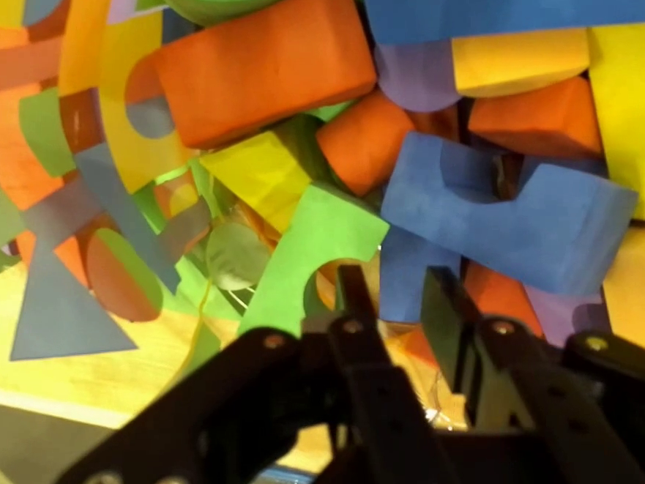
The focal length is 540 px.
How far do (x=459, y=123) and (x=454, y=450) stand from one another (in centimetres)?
14.7

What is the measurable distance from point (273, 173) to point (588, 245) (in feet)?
0.396

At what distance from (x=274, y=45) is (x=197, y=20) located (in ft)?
0.128

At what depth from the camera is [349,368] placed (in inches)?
4.05

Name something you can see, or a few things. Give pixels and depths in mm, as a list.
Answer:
- red block (271, 66): 190 mm
- green arch block (310, 249): 221 mm
- blue notched block (512, 220): 183 mm

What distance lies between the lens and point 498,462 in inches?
3.48

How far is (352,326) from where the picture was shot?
0.125 m

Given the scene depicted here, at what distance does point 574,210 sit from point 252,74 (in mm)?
117

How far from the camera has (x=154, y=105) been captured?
22.0cm

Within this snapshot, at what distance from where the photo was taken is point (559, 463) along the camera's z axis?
79 mm

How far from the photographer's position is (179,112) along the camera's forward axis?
0.199m

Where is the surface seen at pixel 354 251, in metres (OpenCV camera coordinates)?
(0.013, 0.004, 0.217)

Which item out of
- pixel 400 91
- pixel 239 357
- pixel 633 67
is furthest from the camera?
pixel 400 91

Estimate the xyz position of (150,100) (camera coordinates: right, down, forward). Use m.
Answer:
(-0.071, -0.058, 0.218)

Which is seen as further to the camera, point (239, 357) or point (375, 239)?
point (375, 239)

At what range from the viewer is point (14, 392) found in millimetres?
423

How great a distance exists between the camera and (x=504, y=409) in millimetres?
106

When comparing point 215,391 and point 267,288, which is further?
point 267,288
